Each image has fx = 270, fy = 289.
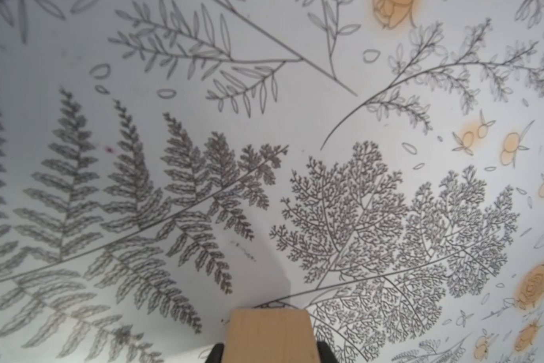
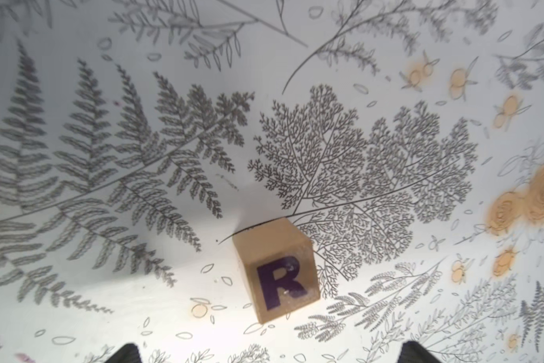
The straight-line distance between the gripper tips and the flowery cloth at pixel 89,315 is 8.3cm.
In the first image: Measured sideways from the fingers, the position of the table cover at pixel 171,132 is 2.9cm left.
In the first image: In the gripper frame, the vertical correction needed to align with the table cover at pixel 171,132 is 6.9cm up.
